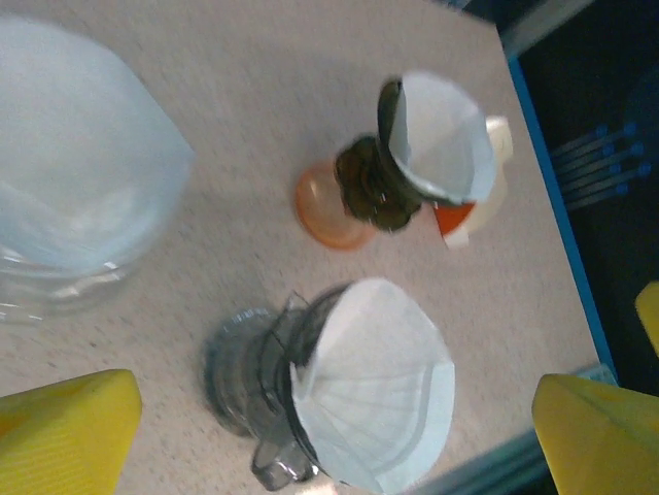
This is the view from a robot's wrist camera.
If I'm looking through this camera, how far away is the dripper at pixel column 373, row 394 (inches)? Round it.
9 in

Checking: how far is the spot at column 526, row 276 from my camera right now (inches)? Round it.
24 in

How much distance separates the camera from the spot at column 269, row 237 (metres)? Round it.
0.40 m

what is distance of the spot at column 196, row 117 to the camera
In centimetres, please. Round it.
40 cm

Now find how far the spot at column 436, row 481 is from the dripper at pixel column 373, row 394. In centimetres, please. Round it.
27 cm

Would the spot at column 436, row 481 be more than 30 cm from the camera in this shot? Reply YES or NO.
YES

